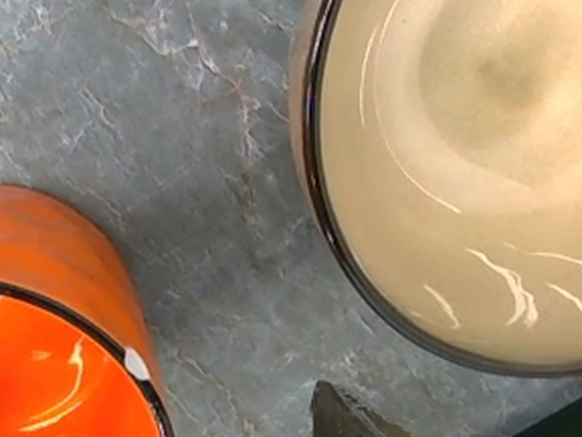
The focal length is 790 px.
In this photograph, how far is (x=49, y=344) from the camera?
0.227m

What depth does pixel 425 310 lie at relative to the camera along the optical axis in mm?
188

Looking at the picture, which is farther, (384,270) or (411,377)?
(411,377)

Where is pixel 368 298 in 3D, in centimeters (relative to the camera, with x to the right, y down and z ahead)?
(1.7, 1.8, 17.8)

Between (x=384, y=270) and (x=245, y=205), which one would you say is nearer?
(x=384, y=270)

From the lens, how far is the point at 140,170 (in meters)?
0.223

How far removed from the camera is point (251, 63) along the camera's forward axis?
0.222m

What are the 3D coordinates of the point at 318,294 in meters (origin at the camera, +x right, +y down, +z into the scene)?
(0.008, 0.024, 0.247)

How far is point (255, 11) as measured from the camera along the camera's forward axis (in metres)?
0.219

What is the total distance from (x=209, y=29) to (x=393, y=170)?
0.202ft

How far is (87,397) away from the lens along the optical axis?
0.748 ft

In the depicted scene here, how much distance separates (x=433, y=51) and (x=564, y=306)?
74 mm

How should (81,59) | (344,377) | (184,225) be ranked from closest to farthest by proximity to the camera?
(81,59)
(184,225)
(344,377)

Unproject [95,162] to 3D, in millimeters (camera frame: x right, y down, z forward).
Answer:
(-55, -16, 219)

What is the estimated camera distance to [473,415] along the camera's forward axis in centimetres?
27.4

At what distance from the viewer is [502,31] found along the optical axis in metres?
0.226

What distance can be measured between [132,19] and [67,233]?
0.204ft

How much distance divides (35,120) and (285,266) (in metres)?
0.085

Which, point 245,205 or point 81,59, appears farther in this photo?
point 245,205

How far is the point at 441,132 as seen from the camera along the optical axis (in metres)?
0.230

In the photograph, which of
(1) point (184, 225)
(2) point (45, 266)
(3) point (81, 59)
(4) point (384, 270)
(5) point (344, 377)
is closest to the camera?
(2) point (45, 266)

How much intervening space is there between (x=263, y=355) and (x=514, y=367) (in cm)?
8.3

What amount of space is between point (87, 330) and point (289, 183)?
0.344 feet
